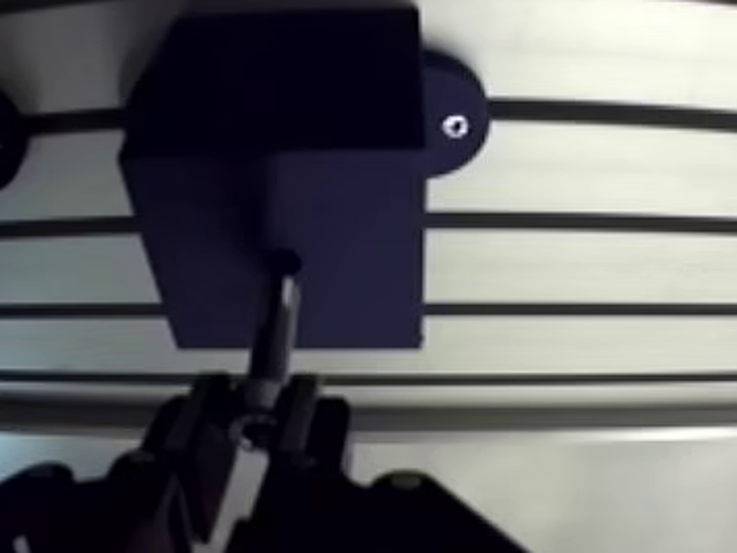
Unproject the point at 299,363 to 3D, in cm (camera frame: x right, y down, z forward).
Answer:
(-3.1, 3.9, 35.9)

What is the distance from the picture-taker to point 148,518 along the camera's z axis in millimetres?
116

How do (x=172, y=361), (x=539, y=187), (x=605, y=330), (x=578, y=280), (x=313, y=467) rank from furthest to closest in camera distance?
1. (x=172, y=361)
2. (x=605, y=330)
3. (x=578, y=280)
4. (x=539, y=187)
5. (x=313, y=467)

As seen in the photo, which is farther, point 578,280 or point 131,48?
point 578,280

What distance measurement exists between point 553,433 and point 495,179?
159mm

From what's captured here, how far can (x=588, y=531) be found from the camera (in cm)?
45.8

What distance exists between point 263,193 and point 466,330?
0.167 m

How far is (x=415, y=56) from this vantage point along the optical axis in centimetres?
20.7

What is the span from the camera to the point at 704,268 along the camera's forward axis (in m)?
0.303

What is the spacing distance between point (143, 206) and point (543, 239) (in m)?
0.159

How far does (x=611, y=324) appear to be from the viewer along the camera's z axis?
13.08 inches

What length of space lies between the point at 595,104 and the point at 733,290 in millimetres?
115

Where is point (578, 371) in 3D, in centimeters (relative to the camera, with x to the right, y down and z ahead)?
(9.7, 4.3, 35.6)

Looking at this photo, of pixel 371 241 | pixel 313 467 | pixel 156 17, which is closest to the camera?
pixel 313 467

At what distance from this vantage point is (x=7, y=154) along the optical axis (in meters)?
0.256

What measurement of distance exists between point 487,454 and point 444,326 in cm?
9.3

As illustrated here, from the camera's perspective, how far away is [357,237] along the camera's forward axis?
7.92 inches

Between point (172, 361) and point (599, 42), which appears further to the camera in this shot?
point (172, 361)

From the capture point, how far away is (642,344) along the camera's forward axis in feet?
1.120

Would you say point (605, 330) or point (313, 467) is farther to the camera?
point (605, 330)

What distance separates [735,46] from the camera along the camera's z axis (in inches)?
9.02

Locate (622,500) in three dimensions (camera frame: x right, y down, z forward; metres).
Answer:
(0.145, 0.128, 0.427)

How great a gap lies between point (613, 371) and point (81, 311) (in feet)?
0.800
